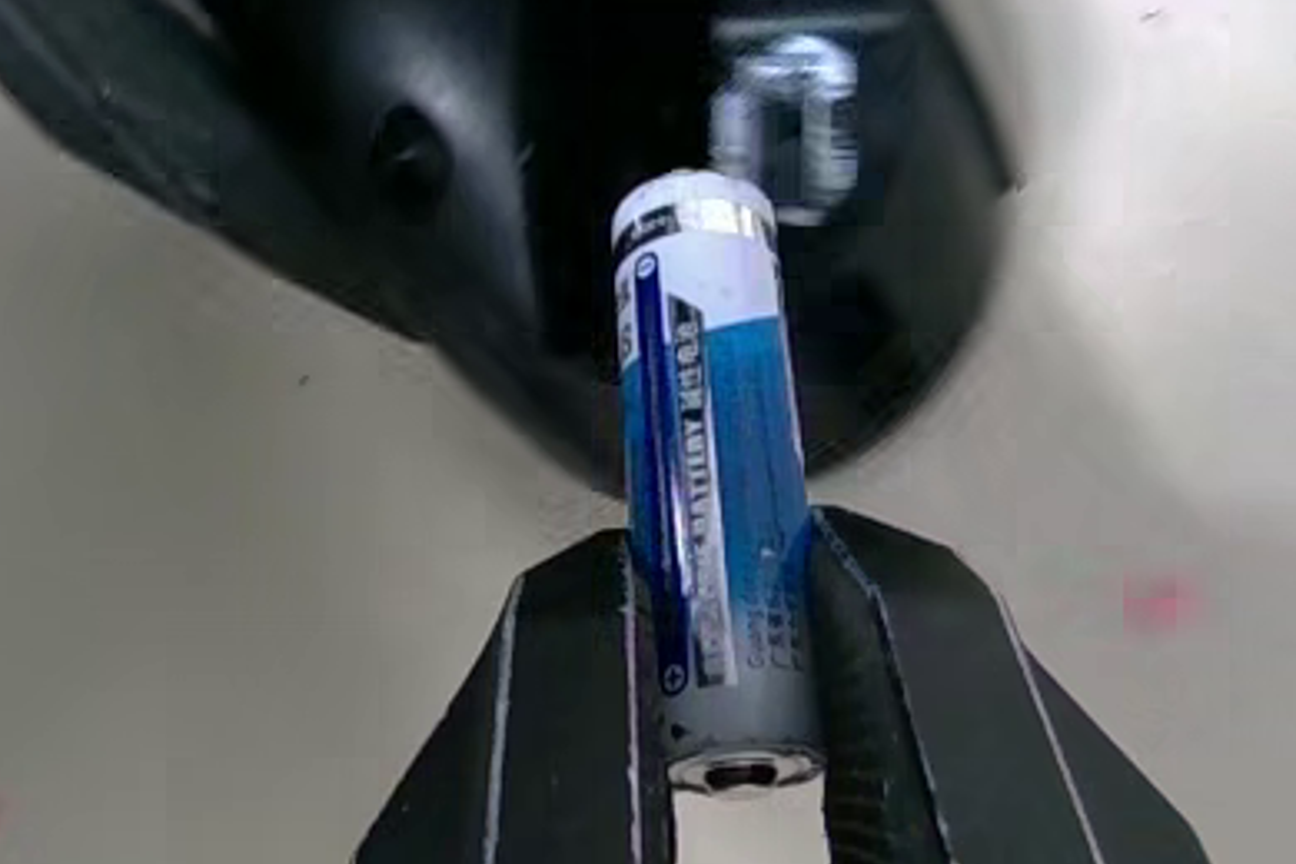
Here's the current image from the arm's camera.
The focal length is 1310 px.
The range from the camera to the battery is ten centimetres.
